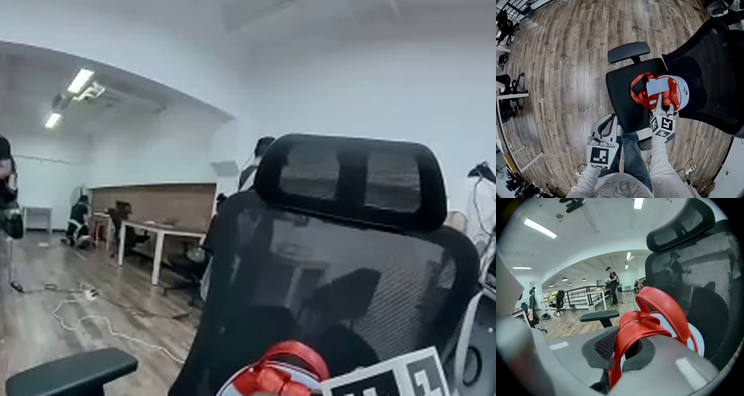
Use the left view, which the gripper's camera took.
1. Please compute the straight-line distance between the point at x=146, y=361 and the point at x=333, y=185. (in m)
1.5
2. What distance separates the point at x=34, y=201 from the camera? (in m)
4.5
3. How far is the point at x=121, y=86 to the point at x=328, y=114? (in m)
3.0
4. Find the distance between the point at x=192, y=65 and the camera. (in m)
2.8
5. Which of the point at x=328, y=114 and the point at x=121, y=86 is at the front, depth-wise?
point at x=328, y=114
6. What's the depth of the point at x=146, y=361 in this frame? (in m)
1.3
